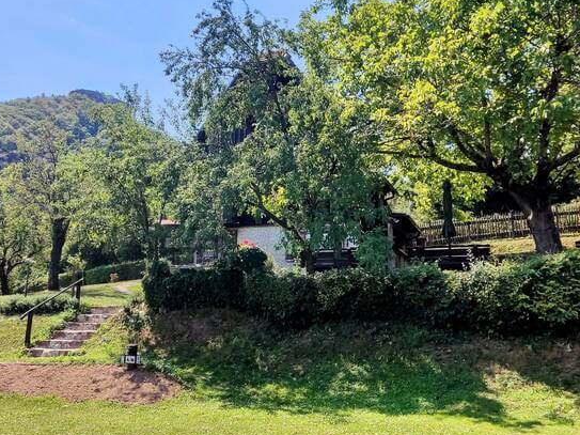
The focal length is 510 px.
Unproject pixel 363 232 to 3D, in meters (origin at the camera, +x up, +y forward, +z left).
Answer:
(-0.35, 12.04, -1.74)

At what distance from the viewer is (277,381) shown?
10.9m

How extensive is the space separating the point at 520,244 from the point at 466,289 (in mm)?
15758

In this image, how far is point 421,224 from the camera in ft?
109

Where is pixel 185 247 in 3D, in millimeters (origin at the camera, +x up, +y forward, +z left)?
(-835, 14093, 2921)

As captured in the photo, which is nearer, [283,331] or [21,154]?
[283,331]

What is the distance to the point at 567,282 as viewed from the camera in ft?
32.6

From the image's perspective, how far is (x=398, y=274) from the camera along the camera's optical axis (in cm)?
1183

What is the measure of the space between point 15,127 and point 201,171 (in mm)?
76830

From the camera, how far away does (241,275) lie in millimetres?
14189

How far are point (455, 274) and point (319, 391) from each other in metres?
3.92

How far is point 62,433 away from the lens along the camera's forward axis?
7.62 meters

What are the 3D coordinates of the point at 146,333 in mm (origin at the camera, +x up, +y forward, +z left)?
(-3251, 14074, 3999)

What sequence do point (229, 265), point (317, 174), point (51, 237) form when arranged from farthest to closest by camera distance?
point (51, 237)
point (229, 265)
point (317, 174)

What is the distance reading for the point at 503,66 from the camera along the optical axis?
12554 mm

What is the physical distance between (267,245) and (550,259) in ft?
51.2

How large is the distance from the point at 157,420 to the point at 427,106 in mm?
10196

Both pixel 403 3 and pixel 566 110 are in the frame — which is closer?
pixel 566 110

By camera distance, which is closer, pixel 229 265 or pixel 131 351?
pixel 131 351

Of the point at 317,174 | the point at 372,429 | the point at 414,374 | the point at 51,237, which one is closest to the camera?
the point at 372,429

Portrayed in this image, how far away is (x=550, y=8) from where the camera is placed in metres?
12.7

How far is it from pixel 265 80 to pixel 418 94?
13.1ft

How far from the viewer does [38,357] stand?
13.8m
